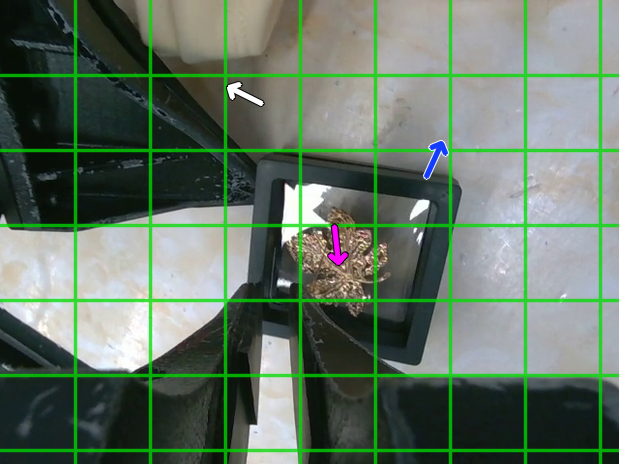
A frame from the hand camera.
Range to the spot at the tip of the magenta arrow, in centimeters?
16.4
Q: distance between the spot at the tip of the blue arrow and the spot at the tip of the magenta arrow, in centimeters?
5.8
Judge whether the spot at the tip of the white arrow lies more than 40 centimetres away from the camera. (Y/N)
N
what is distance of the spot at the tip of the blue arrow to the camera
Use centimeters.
15.4
